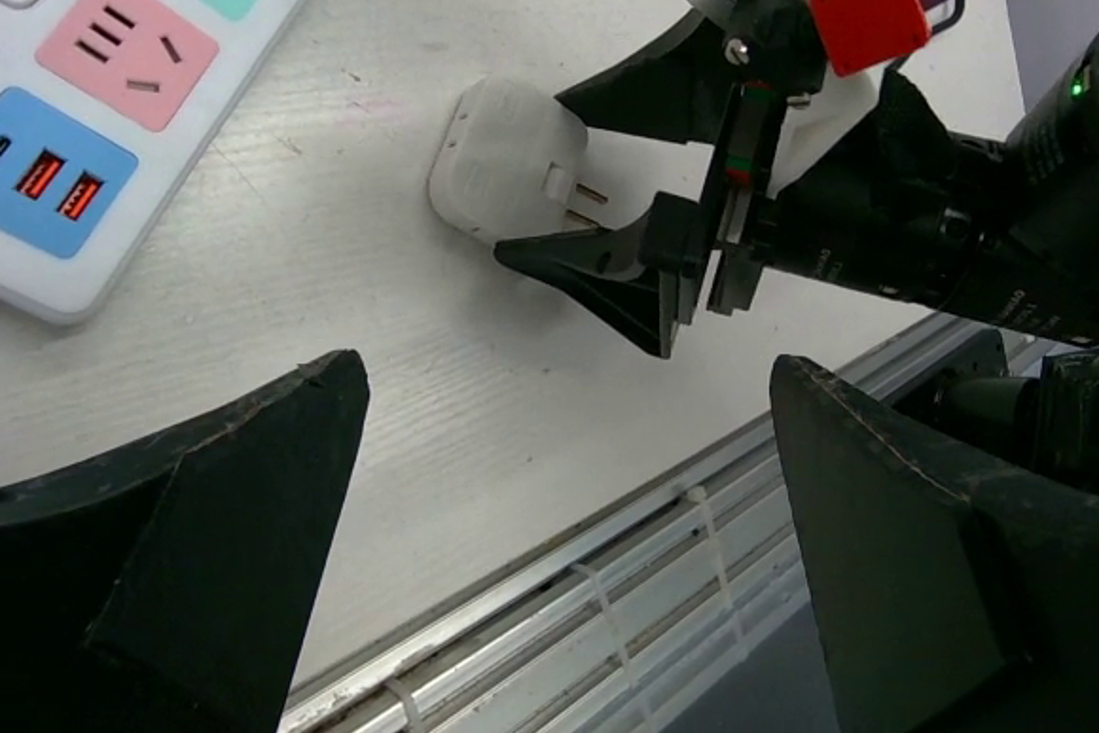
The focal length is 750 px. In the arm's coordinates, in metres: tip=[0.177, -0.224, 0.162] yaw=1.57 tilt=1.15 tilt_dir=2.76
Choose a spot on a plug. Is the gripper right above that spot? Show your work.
Plug: at (506, 167)
Going straight down, the gripper lands at: (312, 373)
Gap right in the image ≈ 0.063 m
Gap up in the image ≈ 0.080 m
Image right, in the arm's axes = (cos(yaw), sin(yaw)) = (cos(1.57), sin(1.57)) = (0.001, 1.000)
Image up, in the arm's axes = (-sin(yaw), cos(yaw)) = (-1.000, 0.001)
Move = gap right × image right + gap up × image up = 0.063 × (0.001, 1.000) + 0.080 × (-1.000, 0.001) = (-0.080, 0.063) m
Target = tip + move = (0.177, -0.224) + (-0.080, 0.063) = (0.097, -0.161) m
Length of the move = √((-0.080)² + 0.063²) = 0.102 m
Lined up (within 0.02 m)? 0.102 ≥ 0.02, so no
